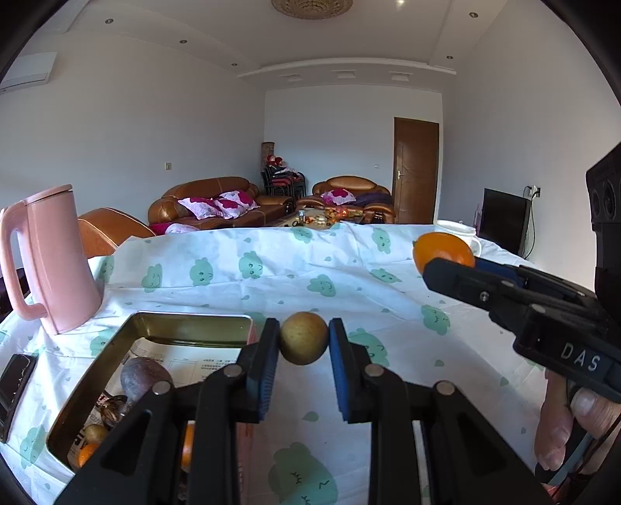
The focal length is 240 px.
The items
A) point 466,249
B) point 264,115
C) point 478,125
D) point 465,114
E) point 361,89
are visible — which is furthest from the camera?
point 264,115

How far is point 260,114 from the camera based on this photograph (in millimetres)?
4090

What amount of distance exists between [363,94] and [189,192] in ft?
11.810

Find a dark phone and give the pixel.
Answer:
[14,388]

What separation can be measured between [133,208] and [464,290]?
2.825 meters

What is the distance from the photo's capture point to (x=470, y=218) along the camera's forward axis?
2.596 meters

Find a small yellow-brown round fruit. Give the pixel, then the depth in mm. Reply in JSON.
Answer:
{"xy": [304, 337], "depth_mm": 106}

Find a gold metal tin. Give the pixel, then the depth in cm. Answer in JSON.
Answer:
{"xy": [116, 342], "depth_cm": 17.7}

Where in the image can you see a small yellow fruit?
[95,432]

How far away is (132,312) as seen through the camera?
10.66 inches

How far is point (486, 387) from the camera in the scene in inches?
6.64

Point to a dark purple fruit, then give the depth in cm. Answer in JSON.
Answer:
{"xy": [143, 379], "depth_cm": 14.1}

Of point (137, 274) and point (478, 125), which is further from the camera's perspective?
point (478, 125)

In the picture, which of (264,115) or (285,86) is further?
(264,115)

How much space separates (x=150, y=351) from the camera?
221 mm

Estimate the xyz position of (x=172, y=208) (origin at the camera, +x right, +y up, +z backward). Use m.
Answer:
(-1.411, 0.623, -2.232)

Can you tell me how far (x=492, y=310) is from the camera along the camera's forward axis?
8.3cm

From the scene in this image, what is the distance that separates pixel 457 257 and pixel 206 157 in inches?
143.10

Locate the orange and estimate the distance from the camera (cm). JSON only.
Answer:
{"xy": [443, 246], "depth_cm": 11.9}

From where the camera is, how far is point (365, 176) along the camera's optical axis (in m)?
4.135

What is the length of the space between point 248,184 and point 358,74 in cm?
279.3

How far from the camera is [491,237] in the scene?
62.26 inches

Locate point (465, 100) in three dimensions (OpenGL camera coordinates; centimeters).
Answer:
(233.8, 238.8, -218.4)
